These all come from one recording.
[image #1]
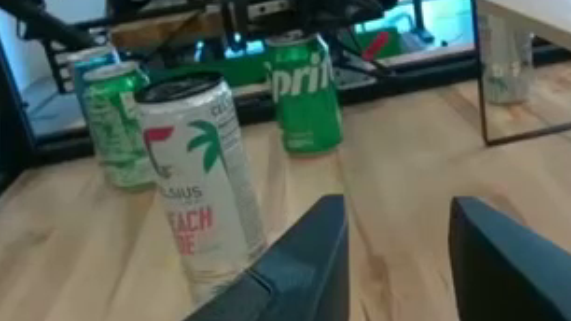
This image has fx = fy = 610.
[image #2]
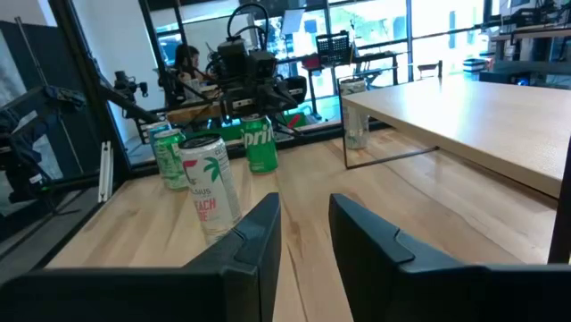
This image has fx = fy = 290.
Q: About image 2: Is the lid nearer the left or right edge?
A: left
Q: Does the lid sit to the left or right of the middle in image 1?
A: left
